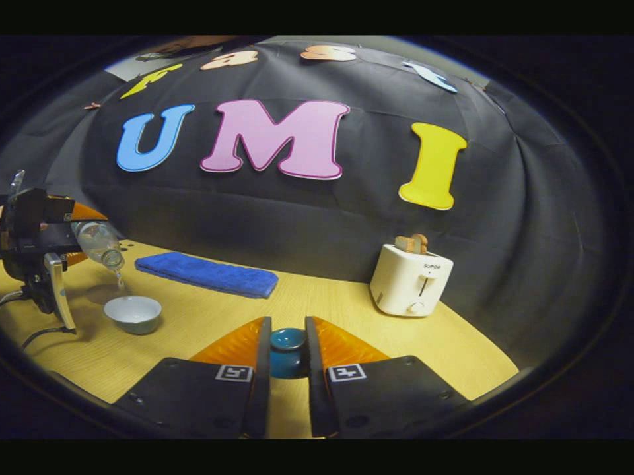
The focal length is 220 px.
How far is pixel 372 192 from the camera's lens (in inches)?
19.38

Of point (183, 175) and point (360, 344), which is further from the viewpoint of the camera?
point (183, 175)

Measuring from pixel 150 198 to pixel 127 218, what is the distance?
0.461 ft

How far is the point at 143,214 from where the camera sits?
1.718ft

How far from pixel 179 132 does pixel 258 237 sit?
47.0cm

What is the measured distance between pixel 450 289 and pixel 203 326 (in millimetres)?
622

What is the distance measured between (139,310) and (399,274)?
42.7 centimetres

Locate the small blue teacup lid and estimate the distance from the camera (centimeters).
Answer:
(287, 344), 10.7 centimeters

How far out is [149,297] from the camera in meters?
0.280

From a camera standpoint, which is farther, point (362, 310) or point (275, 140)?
point (275, 140)

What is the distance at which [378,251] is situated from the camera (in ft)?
1.723

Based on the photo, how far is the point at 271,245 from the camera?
1.774 feet

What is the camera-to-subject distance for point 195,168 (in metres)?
0.497

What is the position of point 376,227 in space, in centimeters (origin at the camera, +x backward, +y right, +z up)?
(-51.0, 14.8, 2.9)

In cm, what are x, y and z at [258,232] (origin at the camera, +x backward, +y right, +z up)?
(-53.3, -15.1, 1.5)

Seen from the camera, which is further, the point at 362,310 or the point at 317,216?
the point at 317,216

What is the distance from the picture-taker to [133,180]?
48.2 centimetres

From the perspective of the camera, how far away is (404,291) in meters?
0.347

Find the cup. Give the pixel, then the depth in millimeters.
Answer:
[133,313], 191 millimeters
